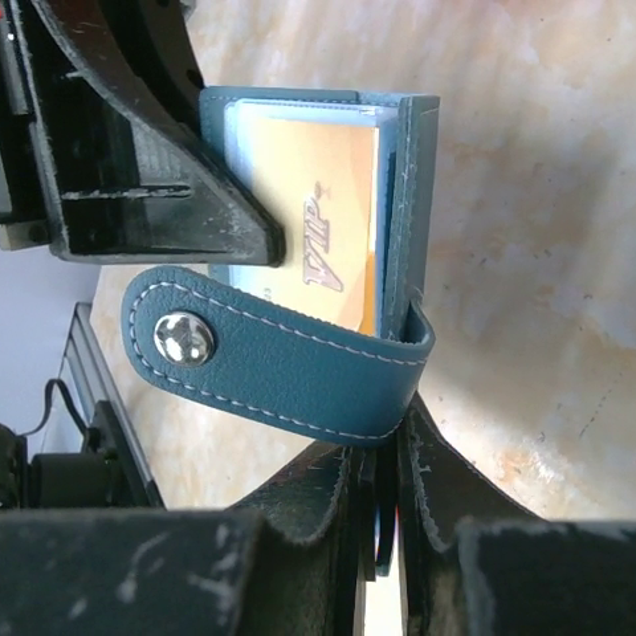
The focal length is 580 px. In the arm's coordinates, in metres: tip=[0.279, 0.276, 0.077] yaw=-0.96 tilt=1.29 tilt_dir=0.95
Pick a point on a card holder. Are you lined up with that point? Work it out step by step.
Card holder: at (297, 374)
Spot straight below the gripper: (532, 417)
Error right in the picture ≈ 0.033 m (measured parallel to the ground, though from here the point appears left of the landing spot)
Error up in the picture ≈ -0.004 m
Picture right, in the arm's axes = (cos(yaw), sin(yaw)) = (cos(-0.96), sin(-0.96)) = (0.574, -0.819)
Picture up, in the arm's axes = (-sin(yaw), cos(yaw)) = (0.819, 0.574)
Move = error right * picture right + error up * picture up = 0.033 * (0.574, -0.819) + (-0.004) * (0.819, 0.574) = (0.016, -0.029) m
New position = tip + move = (0.279, 0.276) + (0.016, -0.029) = (0.295, 0.247) m
Distance to move = sqrt(0.016^2 + (-0.029)^2) = 0.033 m
Lined up (within 0.02 m)? 0.033 >= 0.02, so no
